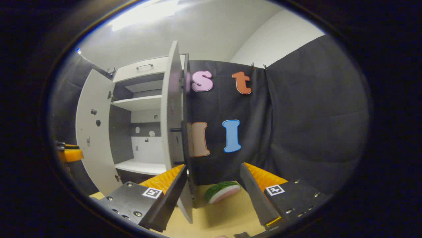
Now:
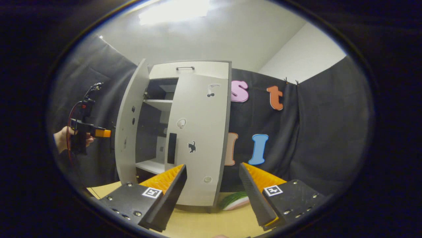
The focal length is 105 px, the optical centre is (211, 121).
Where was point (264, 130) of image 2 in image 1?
[234, 116]
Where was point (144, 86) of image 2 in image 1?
[107, 89]
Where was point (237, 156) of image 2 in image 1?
[211, 145]
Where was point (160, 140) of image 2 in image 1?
[134, 140]
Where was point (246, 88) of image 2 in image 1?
[210, 77]
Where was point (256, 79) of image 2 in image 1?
[221, 67]
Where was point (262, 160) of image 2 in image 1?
[238, 147]
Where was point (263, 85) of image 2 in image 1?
[228, 72]
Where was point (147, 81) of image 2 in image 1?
[110, 84]
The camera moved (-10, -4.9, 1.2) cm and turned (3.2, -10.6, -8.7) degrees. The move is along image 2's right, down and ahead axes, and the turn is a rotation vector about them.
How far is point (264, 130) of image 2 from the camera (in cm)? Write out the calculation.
Same point in image 1: (234, 116)
Lens distortion: too large to triangulate
Estimated depth: about 84.6 cm
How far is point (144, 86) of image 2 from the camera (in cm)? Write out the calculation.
Same point in image 1: (107, 89)
Lens distortion: too large to triangulate
Estimated depth: about 49.5 cm
